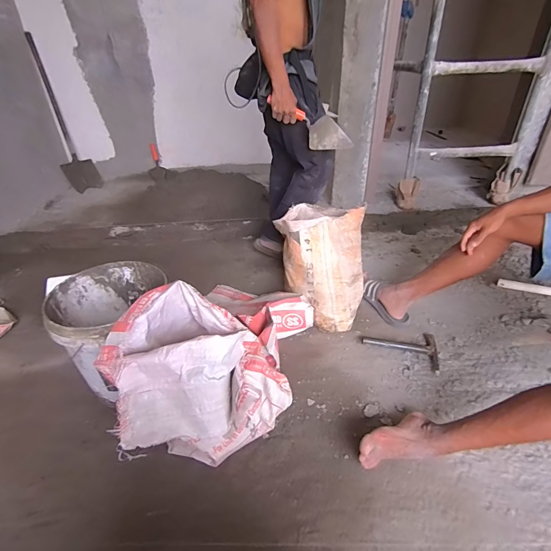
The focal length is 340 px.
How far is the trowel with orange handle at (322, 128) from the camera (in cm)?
114.7
